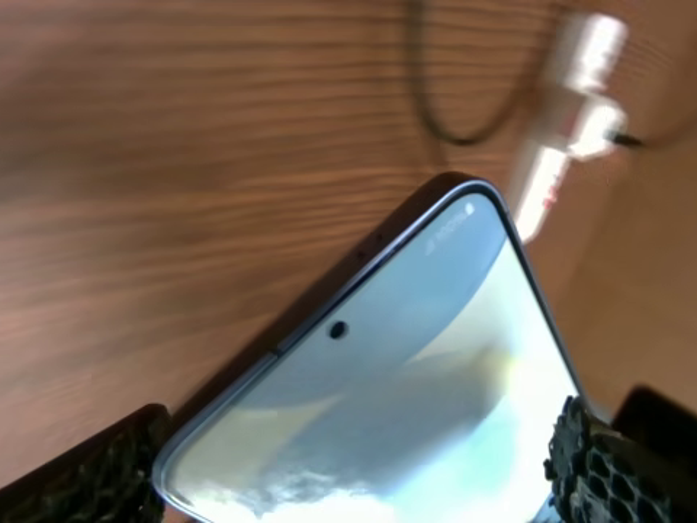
Less than 5 centimeters between the lens and point (590, 477)?
=> No.
Check whether point (273, 191) lies at a greater depth than point (167, 21).
=> Yes.
depth from camera for point (687, 96)
Report lengths in centimetres.
=> Approx. 64.4 centimeters.
So how far away from us is point (179, 137) in this picture? Report lengths in centimetres.
=> Approx. 19.5 centimeters.
Estimate the distance between the camera and point (324, 138). Report lengths in centimetres.
=> Approx. 25.1 centimeters.
what is distance of point (55, 446) to the camera
Report lengths in centimetres.
=> Approx. 22.9 centimeters.
how far apart point (324, 138) and point (590, 477)
Report lengths in centimetres.
=> Approx. 20.6 centimeters.
